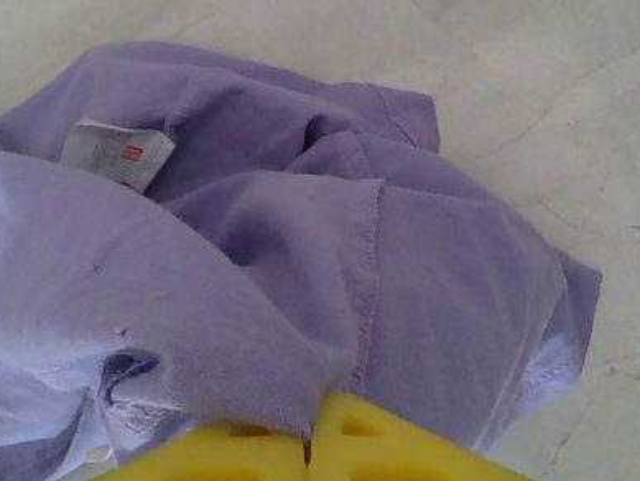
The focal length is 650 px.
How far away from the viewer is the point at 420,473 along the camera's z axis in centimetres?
7.3

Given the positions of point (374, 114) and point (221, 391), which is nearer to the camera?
point (221, 391)

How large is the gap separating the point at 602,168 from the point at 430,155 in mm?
71

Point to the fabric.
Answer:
[255, 368]

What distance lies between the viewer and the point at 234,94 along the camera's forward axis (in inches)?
9.75

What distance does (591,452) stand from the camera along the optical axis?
0.257 m

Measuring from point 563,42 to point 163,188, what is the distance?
170mm

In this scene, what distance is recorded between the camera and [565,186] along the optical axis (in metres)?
0.257

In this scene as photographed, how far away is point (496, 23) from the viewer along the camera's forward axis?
261mm

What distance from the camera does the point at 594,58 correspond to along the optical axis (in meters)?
0.254

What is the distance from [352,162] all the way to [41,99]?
0.156 metres

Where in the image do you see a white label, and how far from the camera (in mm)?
[115, 154], 240 mm

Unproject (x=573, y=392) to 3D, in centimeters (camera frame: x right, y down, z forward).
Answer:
(9.8, 5.8, 25.8)

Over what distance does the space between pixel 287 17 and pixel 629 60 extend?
0.464 feet

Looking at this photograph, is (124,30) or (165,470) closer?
(165,470)

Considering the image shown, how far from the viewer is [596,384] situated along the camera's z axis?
25.6cm

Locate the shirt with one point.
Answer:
(188,249)

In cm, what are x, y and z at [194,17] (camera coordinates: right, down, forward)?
(-5.7, -10.2, 28.8)

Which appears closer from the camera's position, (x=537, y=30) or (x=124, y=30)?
(x=537, y=30)

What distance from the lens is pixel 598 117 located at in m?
0.254
